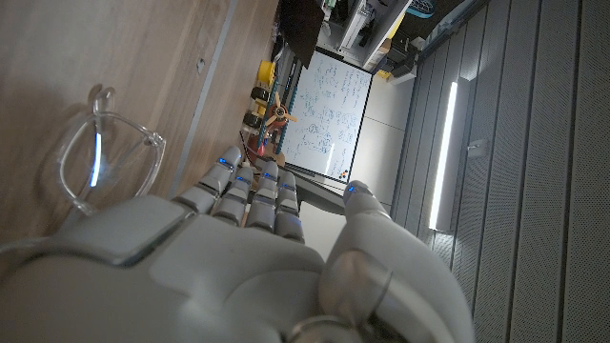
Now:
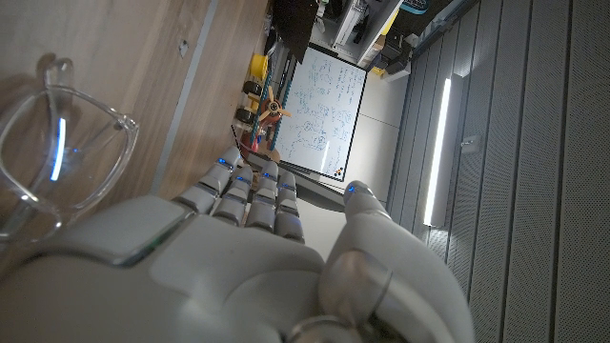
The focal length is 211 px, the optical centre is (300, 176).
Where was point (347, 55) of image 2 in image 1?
[352, 58]
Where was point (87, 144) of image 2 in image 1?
[121, 157]
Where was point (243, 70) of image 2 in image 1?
[252, 77]
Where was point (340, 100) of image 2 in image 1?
[345, 103]
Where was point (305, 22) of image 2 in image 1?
[311, 28]
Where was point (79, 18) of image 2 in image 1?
[120, 53]
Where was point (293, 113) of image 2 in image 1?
[298, 117]
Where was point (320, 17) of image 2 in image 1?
[326, 21]
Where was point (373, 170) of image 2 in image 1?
[378, 172]
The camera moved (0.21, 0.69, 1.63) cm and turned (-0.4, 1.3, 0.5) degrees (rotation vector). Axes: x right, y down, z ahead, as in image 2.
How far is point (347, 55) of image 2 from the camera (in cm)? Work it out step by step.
Same point in image 1: (352, 58)
Lens distortion: small, but non-square pixels can throw off triangulation
Estimated depth ≈ 222.4 cm
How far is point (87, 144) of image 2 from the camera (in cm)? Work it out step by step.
Same point in image 1: (121, 157)
Lens distortion: small
Without the rotation = (121, 157) rotated by (0.4, -1.3, -0.5) degrees = (112, 157)
Parallax in x = 112 − 87 = 25 px
Pixels from centre = 112 − 300 = -188 px
Depth = (focal length × move right − pixels from centre × move ahead) ÷ parallax = (211 × 0.21 − (-188) × 1.63) ÷ 25 = (44.31 − (-306.44)) ÷ 25 = 350.75 ÷ 25 = 14.0 cm
